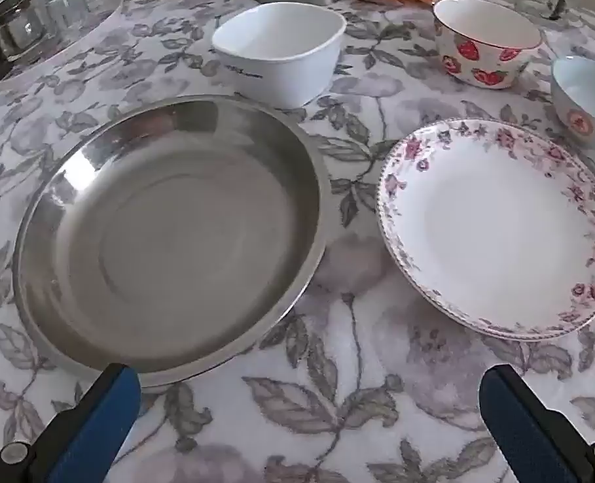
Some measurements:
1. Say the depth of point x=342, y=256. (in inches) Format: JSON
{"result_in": 10.1}
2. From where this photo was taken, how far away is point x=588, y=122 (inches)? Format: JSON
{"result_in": 10.0}
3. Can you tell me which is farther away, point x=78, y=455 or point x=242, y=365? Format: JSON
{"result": "point x=242, y=365"}
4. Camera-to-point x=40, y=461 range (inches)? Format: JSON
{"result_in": 2.3}
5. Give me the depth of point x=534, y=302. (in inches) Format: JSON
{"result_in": 8.8}
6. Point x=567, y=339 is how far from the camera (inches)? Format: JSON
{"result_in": 8.3}
